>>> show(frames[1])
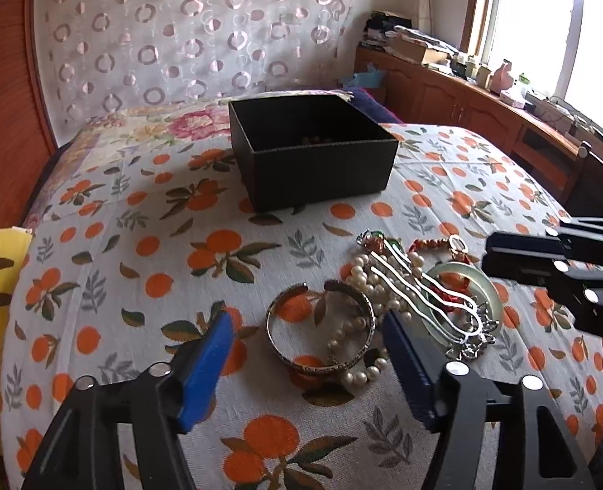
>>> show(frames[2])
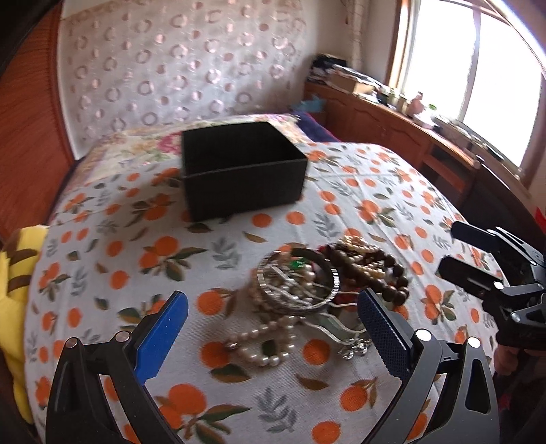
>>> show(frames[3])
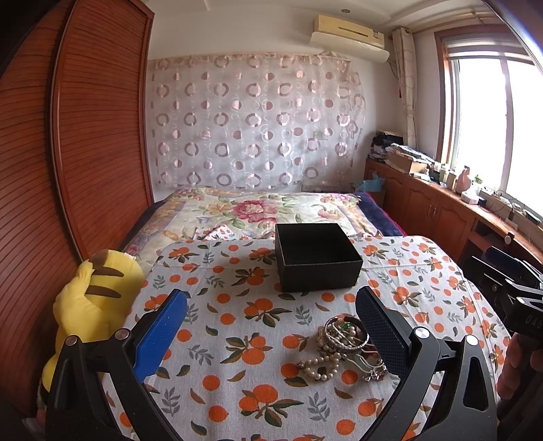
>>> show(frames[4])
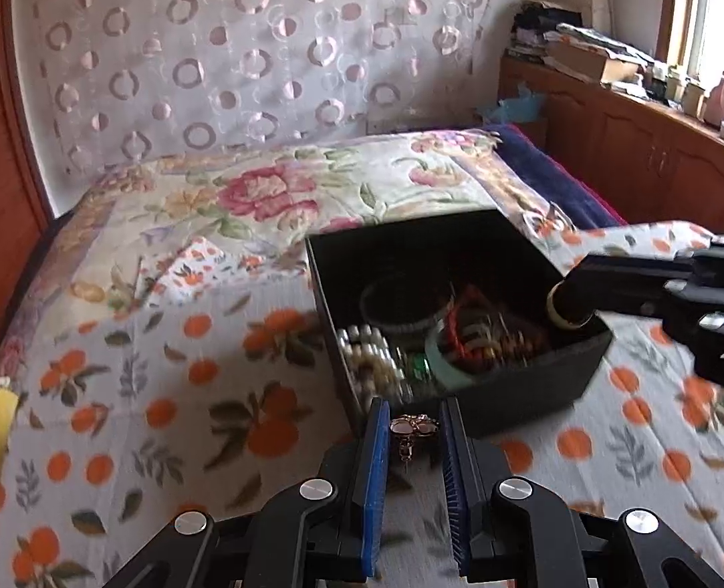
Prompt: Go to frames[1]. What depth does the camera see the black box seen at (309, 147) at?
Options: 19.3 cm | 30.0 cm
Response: 19.3 cm

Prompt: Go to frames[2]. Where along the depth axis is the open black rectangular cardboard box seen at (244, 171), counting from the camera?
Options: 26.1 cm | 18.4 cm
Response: 18.4 cm

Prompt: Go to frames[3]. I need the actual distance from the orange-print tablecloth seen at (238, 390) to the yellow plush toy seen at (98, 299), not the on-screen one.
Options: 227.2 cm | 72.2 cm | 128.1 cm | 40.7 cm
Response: 40.7 cm

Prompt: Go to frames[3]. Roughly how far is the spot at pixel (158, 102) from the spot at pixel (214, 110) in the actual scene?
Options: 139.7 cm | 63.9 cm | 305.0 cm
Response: 63.9 cm

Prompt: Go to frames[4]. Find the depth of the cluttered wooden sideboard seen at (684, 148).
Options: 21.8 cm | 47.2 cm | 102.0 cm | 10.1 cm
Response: 102.0 cm

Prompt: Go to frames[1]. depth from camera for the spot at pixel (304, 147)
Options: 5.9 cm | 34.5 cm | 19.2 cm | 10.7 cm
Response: 19.2 cm

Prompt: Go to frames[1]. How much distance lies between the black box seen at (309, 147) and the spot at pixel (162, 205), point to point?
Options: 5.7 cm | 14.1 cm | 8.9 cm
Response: 14.1 cm

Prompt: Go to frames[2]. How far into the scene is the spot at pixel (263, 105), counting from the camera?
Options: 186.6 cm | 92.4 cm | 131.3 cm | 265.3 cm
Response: 186.6 cm

